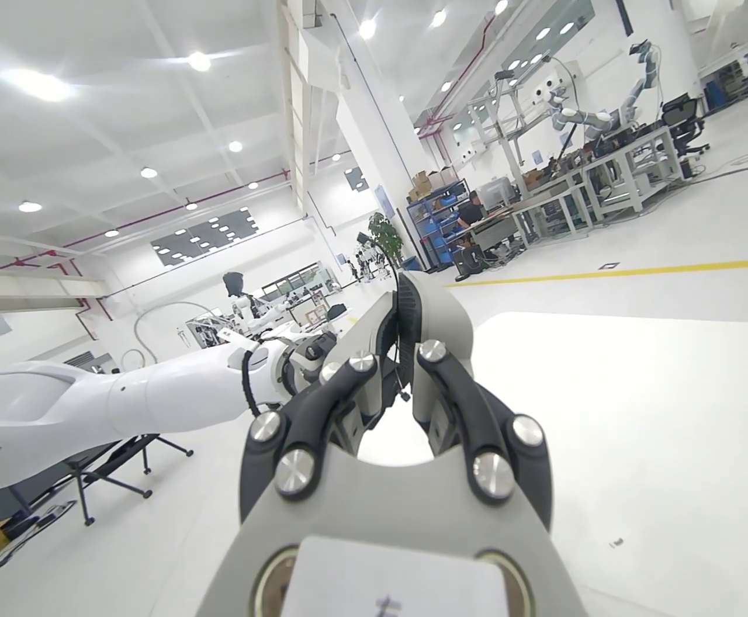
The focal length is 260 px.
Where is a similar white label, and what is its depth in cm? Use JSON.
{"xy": [397, 579], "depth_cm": 4.4}
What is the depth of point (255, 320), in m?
2.60
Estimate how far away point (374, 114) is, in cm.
421.3
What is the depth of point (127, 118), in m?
3.97
